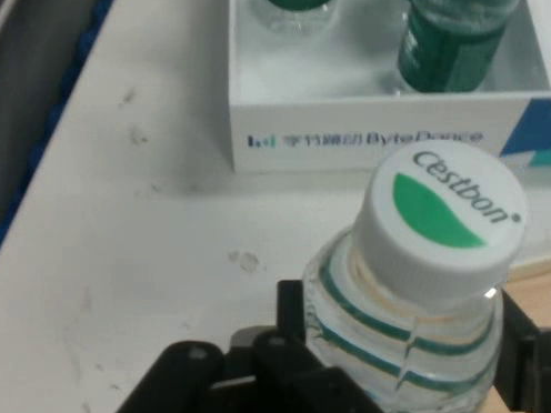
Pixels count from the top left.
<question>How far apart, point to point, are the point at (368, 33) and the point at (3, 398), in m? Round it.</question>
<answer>Estimated: 0.36 meters.</answer>
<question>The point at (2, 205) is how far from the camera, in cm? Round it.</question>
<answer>Somewhere near 82 centimeters.</answer>
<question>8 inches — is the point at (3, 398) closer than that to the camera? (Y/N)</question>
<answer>N.</answer>
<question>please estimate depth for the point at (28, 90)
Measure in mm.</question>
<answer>Roughly 829 millimeters from the viewpoint.</answer>
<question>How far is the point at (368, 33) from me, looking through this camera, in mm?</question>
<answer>520 millimeters, roughly.</answer>
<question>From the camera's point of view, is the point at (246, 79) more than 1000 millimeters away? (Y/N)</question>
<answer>N.</answer>
